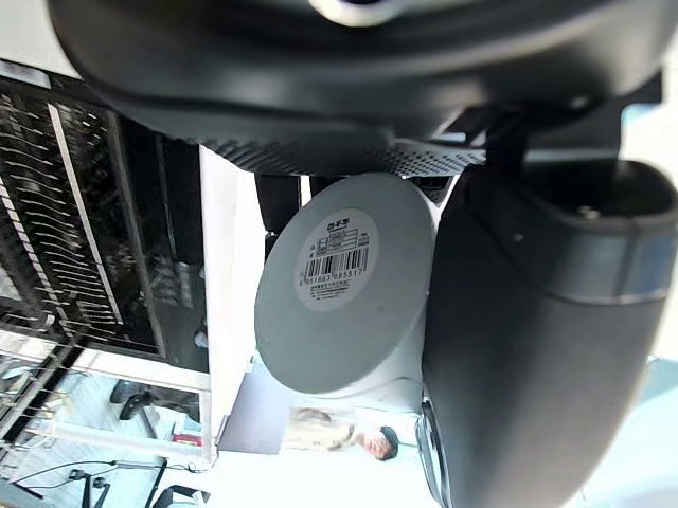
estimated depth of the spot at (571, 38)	0.039 meters
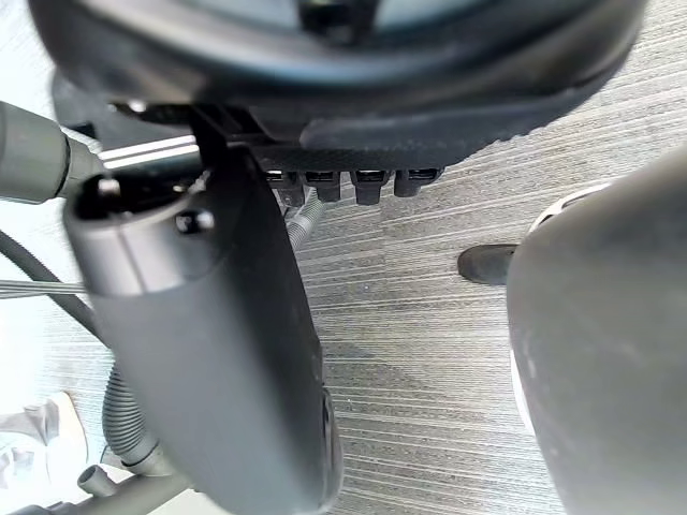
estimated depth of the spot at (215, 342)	0.051 meters
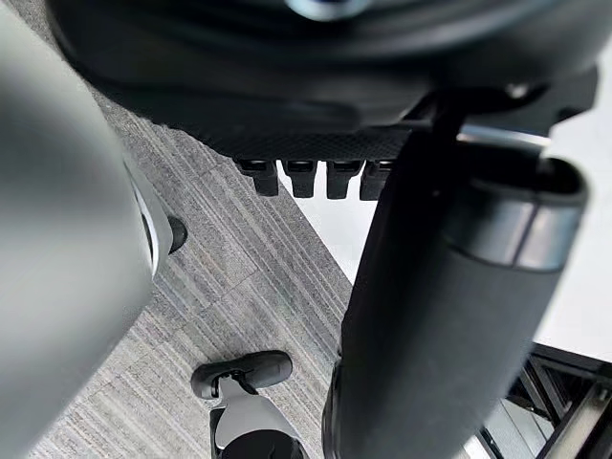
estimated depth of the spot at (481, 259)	0.035 meters
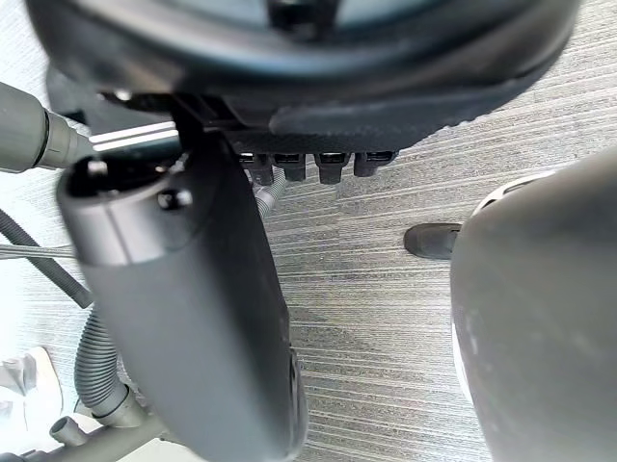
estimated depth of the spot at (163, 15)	0.037 meters
